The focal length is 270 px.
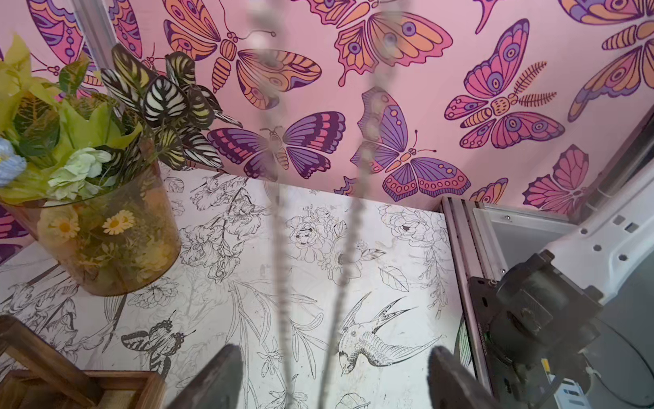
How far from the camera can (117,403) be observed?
1.005 feet

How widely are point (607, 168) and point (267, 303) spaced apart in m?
0.655

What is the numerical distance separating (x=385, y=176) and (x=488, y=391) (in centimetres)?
40.2

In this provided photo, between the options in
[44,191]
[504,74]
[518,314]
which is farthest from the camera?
[504,74]

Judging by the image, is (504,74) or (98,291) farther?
(504,74)

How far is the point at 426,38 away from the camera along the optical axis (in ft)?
1.450

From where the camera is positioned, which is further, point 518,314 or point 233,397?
point 518,314

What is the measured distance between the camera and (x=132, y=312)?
0.389m

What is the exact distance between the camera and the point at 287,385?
0.328 metres

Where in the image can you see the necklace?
(349, 238)

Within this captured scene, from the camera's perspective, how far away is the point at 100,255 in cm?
35.5

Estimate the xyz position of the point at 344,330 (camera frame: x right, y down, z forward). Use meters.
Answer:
(0.025, 0.166, 0.380)

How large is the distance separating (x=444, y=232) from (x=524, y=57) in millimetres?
305

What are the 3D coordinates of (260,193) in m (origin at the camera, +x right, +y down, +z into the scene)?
(-0.143, -0.023, 0.597)

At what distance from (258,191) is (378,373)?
40.6 cm

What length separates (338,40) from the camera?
47.4 centimetres

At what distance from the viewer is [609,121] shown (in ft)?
1.476

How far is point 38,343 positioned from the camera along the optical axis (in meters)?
0.238
